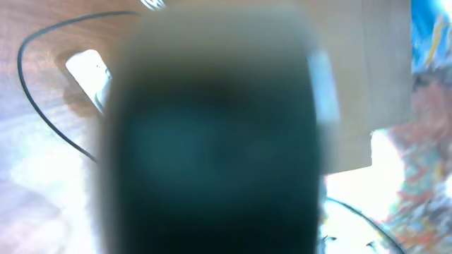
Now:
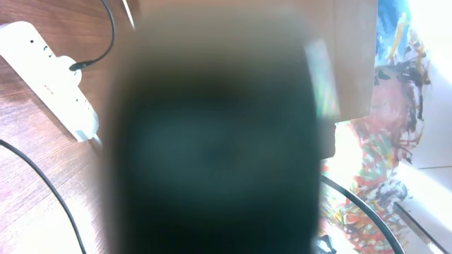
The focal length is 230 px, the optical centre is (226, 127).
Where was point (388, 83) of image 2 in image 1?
[427, 90]
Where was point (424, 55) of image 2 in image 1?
out of view
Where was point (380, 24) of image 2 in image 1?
[414, 28]
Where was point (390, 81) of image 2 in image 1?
[430, 88]
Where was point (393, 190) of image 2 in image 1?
[443, 208]
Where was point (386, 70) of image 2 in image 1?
[424, 77]
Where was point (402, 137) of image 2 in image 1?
[449, 148]
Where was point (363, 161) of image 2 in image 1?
[405, 174]
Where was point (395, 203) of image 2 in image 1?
[446, 223]
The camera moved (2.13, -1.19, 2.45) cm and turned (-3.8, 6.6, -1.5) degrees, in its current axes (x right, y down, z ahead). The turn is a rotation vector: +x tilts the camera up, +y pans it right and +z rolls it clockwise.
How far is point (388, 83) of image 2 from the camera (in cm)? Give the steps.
In image 1: (427, 90)
Lens distortion: small
Corrected for the turn = (427, 90) rotated by (3.8, -6.6, 1.5) degrees = (387, 83)
Shift in x = 387 - 388 = -1 px, too small to triangulate
Depth: about 223.5 cm
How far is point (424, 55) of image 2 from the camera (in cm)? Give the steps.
In image 1: out of view, so can't triangulate
Depth: about 209.1 cm
